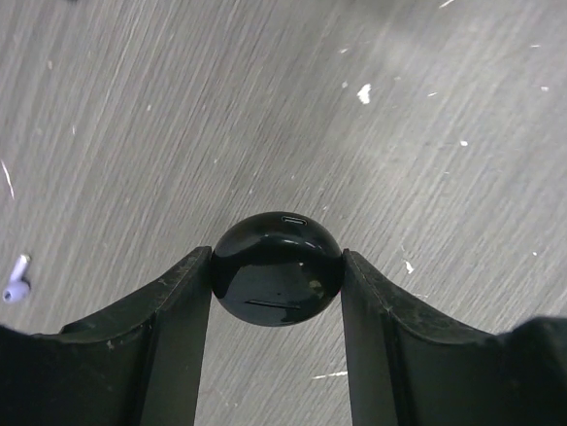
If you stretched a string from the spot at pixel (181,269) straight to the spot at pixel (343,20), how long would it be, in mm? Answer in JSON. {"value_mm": 171}
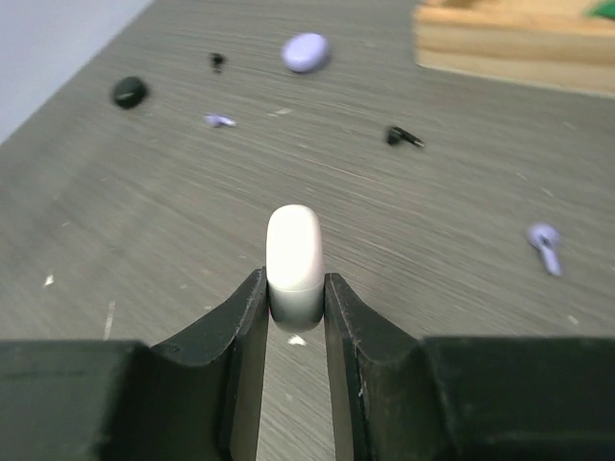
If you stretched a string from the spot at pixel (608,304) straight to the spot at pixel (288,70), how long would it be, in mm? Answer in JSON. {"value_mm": 365}
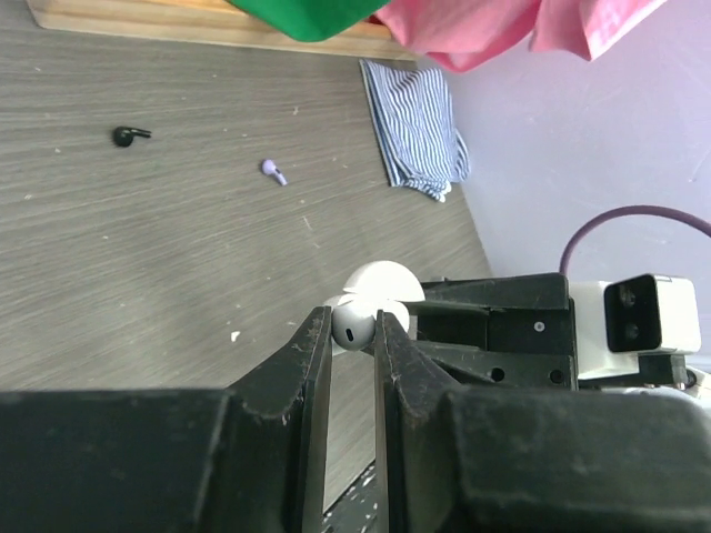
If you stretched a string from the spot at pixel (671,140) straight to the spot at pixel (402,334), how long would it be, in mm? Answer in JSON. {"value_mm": 693}
